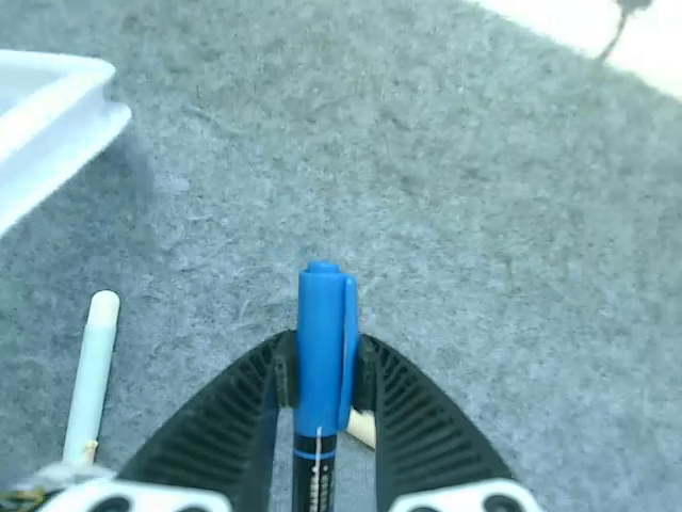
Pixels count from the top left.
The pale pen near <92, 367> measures 1.4 cm across.
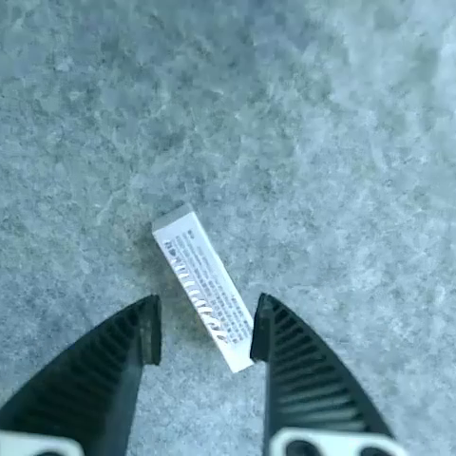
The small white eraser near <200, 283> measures 1.5 cm across.
